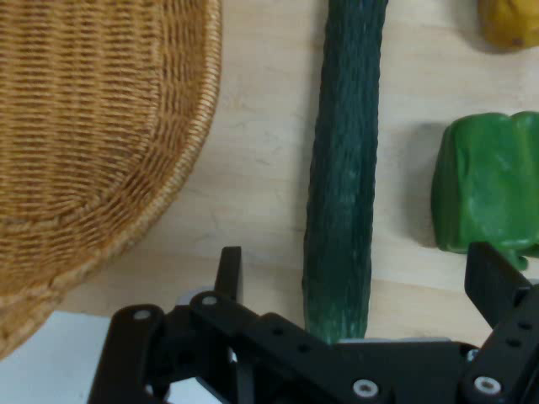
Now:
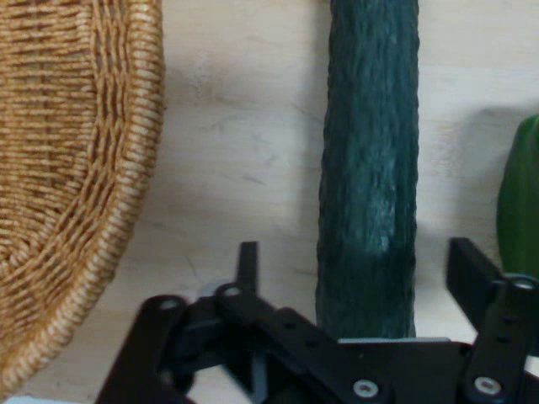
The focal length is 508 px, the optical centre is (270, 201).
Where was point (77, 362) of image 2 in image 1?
[125, 287]
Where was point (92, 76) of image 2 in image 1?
[158, 84]
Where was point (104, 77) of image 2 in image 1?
[167, 85]
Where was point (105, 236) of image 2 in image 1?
[179, 166]
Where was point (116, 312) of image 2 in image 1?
[158, 251]
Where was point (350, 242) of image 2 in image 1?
[329, 197]
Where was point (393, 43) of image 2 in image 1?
[362, 72]
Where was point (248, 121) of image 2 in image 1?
[262, 122]
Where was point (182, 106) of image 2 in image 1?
[217, 109]
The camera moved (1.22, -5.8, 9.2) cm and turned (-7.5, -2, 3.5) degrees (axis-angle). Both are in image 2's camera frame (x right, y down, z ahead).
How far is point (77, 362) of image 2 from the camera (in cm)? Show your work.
Same point in image 1: (125, 287)
Lens distortion: small
With the camera's turn undone = (125, 287) rotated by (7.5, 2, -3.5) degrees = (149, 227)
Disparity in y = 227 - 362 = -135 px
Pixels from centre = 227 - 201 = 26 px
Depth = (focal length * move down - pixels from centre * move ahead) / disparity = (508 * (-5.8) - 26 * 9.2) / (-135) = (-2946.4 - 239.2) / (-135) = -3185.6 / (-135) = 23.6 cm
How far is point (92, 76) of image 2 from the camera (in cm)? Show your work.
Same point in image 1: (158, 84)
Lens distortion: small
With the camera's turn undone = (158, 84) rotated by (7.5, 2, -3.5) degrees = (163, 19)
Disparity in x = 163 - 92 = 71 px
Pixels from centre = 163 - 270 = -107 px
Depth = (focal length * move right - pixels from centre * move ahead) / disparity = (508 * 1.22 - (-107) * 9.2) / 71 = (619.76 - (-984.4)) / 71 = 1604.16 / 71 = 22.6 cm
